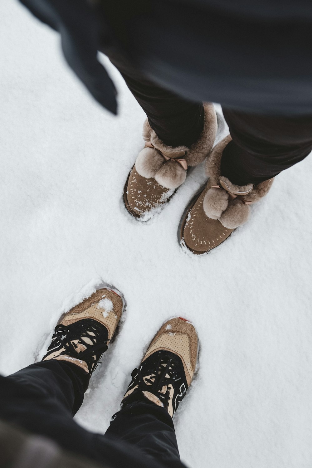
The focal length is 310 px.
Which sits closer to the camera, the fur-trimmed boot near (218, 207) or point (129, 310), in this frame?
fur-trimmed boot near (218, 207)
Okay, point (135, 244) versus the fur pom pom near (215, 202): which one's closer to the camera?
fur pom pom near (215, 202)
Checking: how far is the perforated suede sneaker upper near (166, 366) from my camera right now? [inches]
26.1
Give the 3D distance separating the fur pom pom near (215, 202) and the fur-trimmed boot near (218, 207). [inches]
0.4
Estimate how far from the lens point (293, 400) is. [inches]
26.6
